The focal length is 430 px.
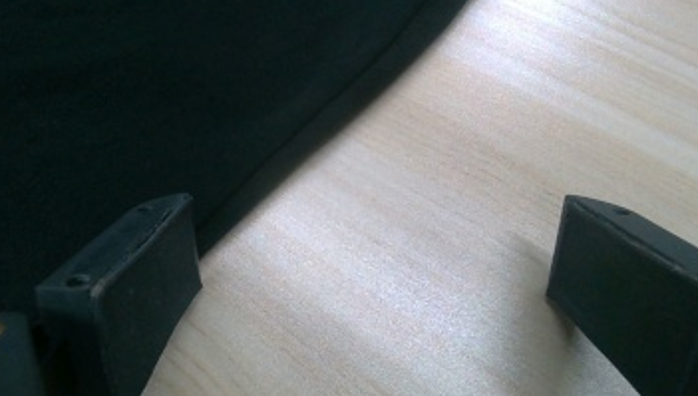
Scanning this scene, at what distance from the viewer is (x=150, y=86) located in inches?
5.17

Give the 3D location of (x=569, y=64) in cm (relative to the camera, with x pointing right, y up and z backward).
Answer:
(7.2, 4.4, -14.3)

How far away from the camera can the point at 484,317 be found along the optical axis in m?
0.108

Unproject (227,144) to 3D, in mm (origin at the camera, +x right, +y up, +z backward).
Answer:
(-35, 16, -125)

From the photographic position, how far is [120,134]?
111mm

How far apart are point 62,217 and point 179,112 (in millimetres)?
47

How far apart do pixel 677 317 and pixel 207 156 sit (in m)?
0.110

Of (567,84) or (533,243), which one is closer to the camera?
(533,243)

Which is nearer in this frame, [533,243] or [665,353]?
[665,353]

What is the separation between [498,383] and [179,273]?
0.246 feet

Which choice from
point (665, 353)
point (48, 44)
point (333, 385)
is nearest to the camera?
point (665, 353)

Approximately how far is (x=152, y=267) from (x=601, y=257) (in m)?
0.077

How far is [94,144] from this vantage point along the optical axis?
0.106m

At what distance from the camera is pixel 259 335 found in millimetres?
104

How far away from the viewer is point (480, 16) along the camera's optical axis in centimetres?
15.1

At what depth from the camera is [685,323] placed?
64 mm

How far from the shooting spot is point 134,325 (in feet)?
0.215

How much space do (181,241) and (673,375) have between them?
0.273ft

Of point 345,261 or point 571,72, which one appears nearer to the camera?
point 345,261

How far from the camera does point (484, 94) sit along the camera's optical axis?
13.6 cm

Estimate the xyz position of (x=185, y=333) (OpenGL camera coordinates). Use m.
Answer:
(-0.039, -0.033, -0.103)

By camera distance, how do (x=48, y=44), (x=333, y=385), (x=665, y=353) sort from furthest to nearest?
(x=48, y=44), (x=333, y=385), (x=665, y=353)
